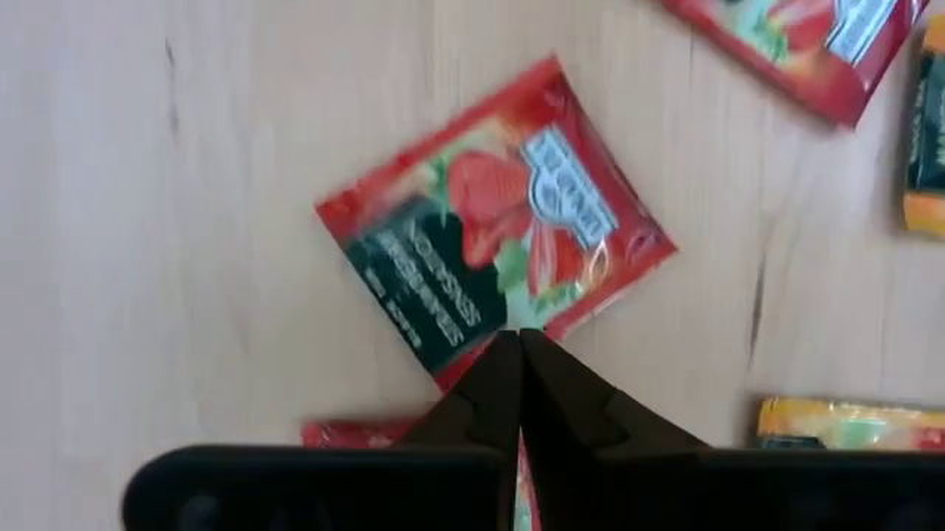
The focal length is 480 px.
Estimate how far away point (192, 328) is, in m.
0.12
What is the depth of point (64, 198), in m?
0.12
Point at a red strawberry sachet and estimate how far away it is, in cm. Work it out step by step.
Location: (496, 233)
Opposite edges: (382, 306), (612, 161)
Apparent size = sqrt((612 - 382)**2 + (306 - 161)**2) = 272 px
Actual size ~ 7.3 cm
Depth = focal length * actual size / apparent size = 480 * 7.3 / 272 = 12.9 cm
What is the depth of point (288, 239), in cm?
12.6
